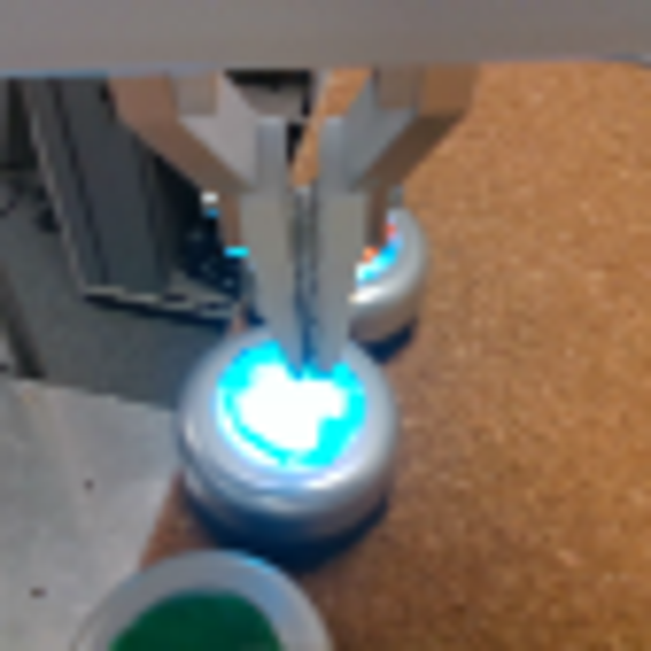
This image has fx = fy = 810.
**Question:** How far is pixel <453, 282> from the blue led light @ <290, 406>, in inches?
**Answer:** 4 inches

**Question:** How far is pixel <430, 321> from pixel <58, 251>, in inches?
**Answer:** 73 inches

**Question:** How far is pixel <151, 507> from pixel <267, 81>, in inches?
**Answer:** 39 inches

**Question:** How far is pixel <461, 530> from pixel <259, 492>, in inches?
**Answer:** 3 inches

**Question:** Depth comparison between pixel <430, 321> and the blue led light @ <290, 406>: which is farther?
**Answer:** pixel <430, 321>

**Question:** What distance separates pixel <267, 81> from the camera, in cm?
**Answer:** 153 centimetres

